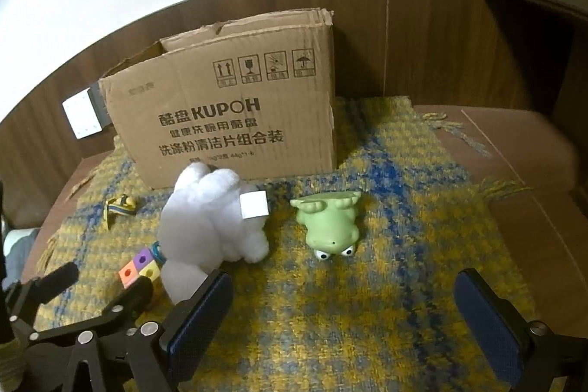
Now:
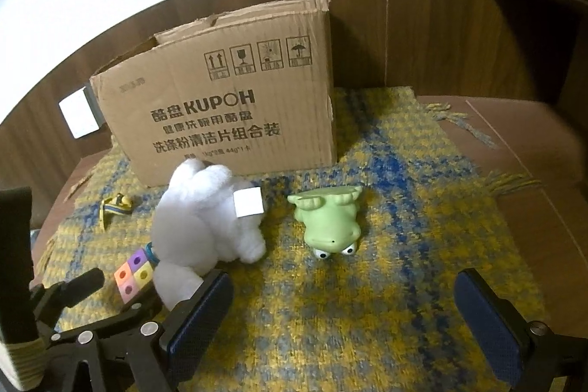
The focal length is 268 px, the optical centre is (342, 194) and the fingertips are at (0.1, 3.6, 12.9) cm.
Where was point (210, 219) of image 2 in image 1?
[217, 220]
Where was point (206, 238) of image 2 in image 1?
[212, 239]
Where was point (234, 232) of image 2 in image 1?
[239, 234]
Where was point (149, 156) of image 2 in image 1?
[154, 158]
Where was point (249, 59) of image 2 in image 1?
[256, 69]
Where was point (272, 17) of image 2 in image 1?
[279, 30]
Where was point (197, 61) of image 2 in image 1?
[205, 69]
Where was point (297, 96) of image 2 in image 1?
[300, 105]
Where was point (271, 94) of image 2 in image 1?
[276, 103]
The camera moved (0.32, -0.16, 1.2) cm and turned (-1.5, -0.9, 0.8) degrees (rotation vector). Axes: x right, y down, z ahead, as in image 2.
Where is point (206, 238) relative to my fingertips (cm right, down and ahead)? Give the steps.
Same point in image 1: (212, 239)
Lens distortion: too large to triangulate
Estimated depth ≈ 16.0 cm
Right of the camera ≈ -9.1 cm
Down from the camera ≈ 2.9 cm
From the fingertips = (right, down, depth) - fingertips = (-9.1, 2.9, 16.0) - (0.1, 3.6, 12.9) = (-9.2, -0.7, 3.1) cm
Between the fingers? no
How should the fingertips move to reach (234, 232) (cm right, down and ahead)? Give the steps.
Same point in image 1: (239, 234)
Lens distortion: too large to triangulate
Estimated depth ≈ 17.0 cm
Right of the camera ≈ -7.4 cm
Down from the camera ≈ 2.6 cm
From the fingertips = (right, down, depth) - fingertips = (-7.4, 2.6, 17.0) - (0.1, 3.6, 12.9) = (-7.5, -1.0, 4.1) cm
Between the fingers? no
